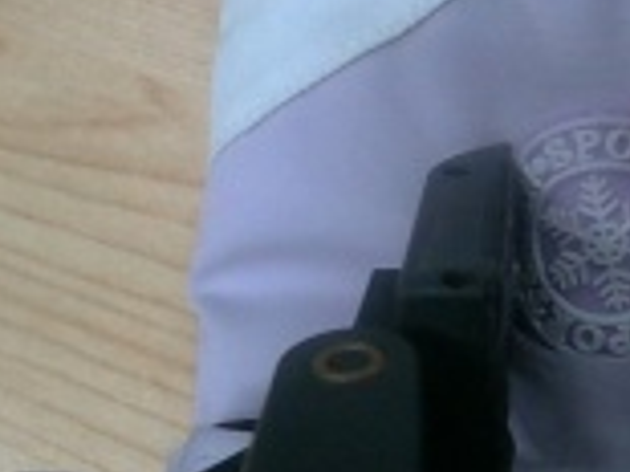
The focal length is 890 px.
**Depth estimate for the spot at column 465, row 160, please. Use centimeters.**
about 9.2 cm

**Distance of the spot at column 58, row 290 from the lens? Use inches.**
about 5.7 in

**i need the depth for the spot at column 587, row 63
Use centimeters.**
about 8.9 cm

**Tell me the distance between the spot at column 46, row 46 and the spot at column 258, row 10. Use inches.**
about 2.7 in

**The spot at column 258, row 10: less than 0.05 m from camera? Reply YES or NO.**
NO

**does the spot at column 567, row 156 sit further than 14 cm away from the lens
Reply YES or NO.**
NO

